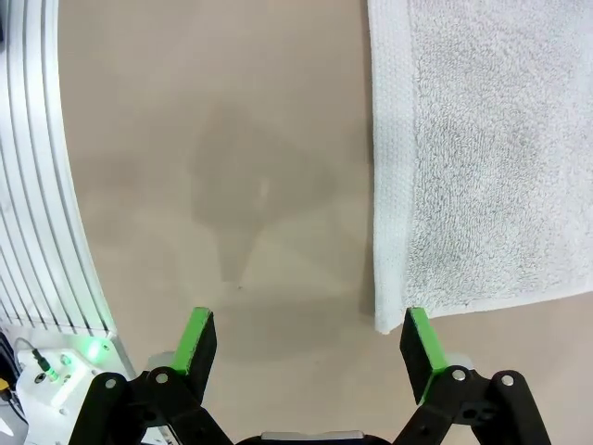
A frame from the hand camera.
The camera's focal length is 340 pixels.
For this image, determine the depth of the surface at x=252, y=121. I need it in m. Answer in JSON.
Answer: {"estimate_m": 0.133}
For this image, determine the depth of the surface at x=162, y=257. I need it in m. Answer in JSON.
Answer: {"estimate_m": 0.158}
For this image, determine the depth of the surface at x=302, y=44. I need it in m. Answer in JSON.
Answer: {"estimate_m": 0.120}
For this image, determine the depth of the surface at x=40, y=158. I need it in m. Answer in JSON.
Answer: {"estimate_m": 0.274}
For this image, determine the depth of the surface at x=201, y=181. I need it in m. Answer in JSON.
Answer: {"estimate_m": 0.143}
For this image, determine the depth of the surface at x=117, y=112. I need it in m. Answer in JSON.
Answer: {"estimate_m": 0.130}
